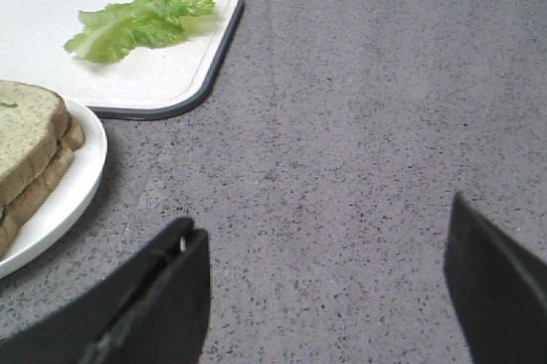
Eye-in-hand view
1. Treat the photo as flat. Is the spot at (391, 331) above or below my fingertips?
In the photo, the spot at (391, 331) is below the fingertips.
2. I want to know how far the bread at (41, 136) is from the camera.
The bread at (41, 136) is at a depth of 0.320 meters.
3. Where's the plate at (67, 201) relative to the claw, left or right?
To reach the plate at (67, 201), the hand has to go left.
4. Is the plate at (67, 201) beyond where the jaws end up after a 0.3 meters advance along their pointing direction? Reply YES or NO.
NO
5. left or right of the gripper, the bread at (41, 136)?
Relative to the gripper, the bread at (41, 136) is on the left.
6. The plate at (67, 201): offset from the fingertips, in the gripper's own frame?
Measured from the fingertips in the tool frame, the plate at (67, 201) lies 0.167 meters left, 0.095 meters down and 0.183 meters forward.
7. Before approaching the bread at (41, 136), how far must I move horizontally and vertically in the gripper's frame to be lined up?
Aligning the claw with the bread at (41, 136) in the end effector's frame takes 0.182 meters left and 0.055 meters down.
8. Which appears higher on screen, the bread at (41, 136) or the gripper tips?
The bread at (41, 136) is higher in the image.
